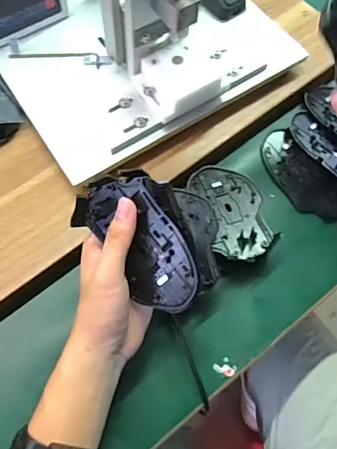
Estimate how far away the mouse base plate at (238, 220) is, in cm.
44.1
